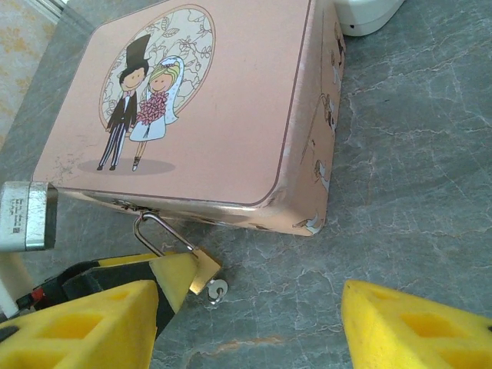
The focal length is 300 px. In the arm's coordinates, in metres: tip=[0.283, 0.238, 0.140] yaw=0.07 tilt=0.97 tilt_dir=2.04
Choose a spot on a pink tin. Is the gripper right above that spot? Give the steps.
Pink tin: at (207, 115)
Where the gripper would land: (344, 303)
Offset right in the picture ≈ -0.050 m
Offset up in the picture ≈ 0.108 m
Picture right, in the arm's axes = (cos(yaw), sin(yaw)) = (cos(0.07), sin(0.07)) = (0.998, 0.070)
Picture up, in the arm's axes = (-sin(yaw), cos(yaw)) = (-0.070, 0.998)
Move = offset right * picture right + offset up * picture up = -0.050 * (0.998, 0.070) + 0.108 * (-0.070, 0.998) = (-0.057, 0.104) m
Goal = tip + move = (0.283, 0.238) + (-0.057, 0.104) = (0.226, 0.342) m
Distance to move = sqrt((-0.057)^2 + 0.104^2) = 0.119 m
Lined up (within 0.02 m)? 0.119 >= 0.02, so no
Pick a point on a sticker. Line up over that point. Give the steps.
Sticker: at (13, 219)
Where the gripper would land: (344, 303)
Offset right in the picture ≈ -0.147 m
Offset up in the picture ≈ 0.042 m
Picture right, in the arm's axes = (cos(yaw), sin(yaw)) = (cos(0.07), sin(0.07)) = (0.998, 0.070)
Picture up, in the arm's axes = (-sin(yaw), cos(yaw)) = (-0.070, 0.998)
Move = offset right * picture right + offset up * picture up = -0.147 * (0.998, 0.070) + 0.042 * (-0.070, 0.998) = (-0.150, 0.032) m
Goal = tip + move = (0.283, 0.238) + (-0.150, 0.032) = (0.133, 0.270) m
Distance to move = sqrt((-0.150)^2 + 0.032^2) = 0.153 m
Lined up before moving (within 0.02 m)? 0.153 >= 0.02, so no
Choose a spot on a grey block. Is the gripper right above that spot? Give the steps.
Grey block: at (34, 215)
Where the gripper would land: (344, 303)
Offset right in the picture ≈ -0.141 m
Offset up in the picture ≈ 0.046 m
Picture right, in the arm's axes = (cos(yaw), sin(yaw)) = (cos(0.07), sin(0.07)) = (0.998, 0.070)
Picture up, in the arm's axes = (-sin(yaw), cos(yaw)) = (-0.070, 0.998)
Move = offset right * picture right + offset up * picture up = -0.141 * (0.998, 0.070) + 0.046 * (-0.070, 0.998) = (-0.144, 0.036) m
Goal = tip + move = (0.283, 0.238) + (-0.144, 0.036) = (0.139, 0.274) m
Distance to move = sqrt((-0.144)^2 + 0.036^2) = 0.148 m
Lined up (within 0.02 m)? 0.148 >= 0.02, so no
